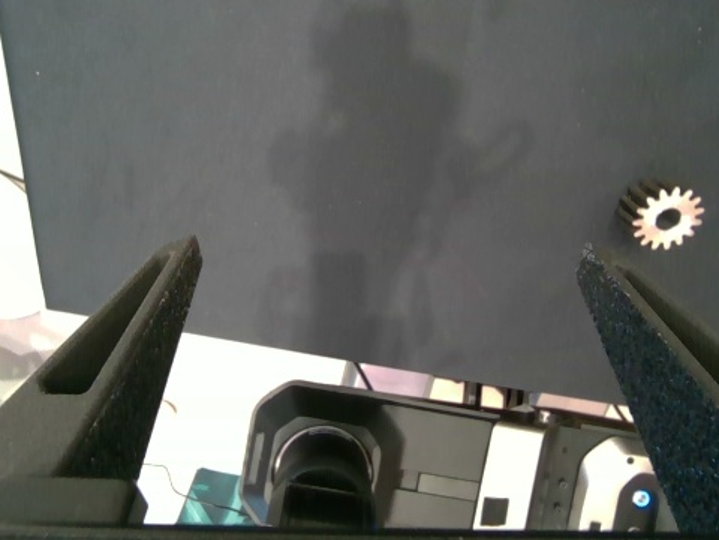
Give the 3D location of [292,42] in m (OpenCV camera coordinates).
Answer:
(-0.040, -0.137, 0.292)

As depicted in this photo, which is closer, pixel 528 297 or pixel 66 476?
pixel 66 476

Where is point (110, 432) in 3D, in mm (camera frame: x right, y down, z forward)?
(-39, 26, 76)

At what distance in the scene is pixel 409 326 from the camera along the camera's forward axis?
1.262 ft

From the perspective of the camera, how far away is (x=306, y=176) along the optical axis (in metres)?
0.331

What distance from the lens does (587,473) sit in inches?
19.98

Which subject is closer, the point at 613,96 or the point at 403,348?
the point at 613,96

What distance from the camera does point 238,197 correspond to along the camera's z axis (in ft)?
1.112

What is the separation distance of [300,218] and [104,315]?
10.20 inches

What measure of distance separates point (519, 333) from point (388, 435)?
0.172 m

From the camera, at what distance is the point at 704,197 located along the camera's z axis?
0.329 m

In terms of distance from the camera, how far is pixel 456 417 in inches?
18.91

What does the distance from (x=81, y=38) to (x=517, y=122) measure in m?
0.276

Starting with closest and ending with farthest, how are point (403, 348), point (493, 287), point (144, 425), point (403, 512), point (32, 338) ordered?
1. point (144, 425)
2. point (493, 287)
3. point (403, 348)
4. point (403, 512)
5. point (32, 338)

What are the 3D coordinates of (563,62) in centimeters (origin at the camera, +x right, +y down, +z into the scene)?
(12.3, -12.5, 29.3)

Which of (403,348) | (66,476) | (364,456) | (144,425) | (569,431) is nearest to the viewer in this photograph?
(66,476)

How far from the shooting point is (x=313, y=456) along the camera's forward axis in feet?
1.374

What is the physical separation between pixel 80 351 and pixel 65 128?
0.299 meters

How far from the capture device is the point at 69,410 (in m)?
0.071

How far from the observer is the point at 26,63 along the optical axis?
0.301 metres

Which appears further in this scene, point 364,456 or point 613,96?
point 364,456
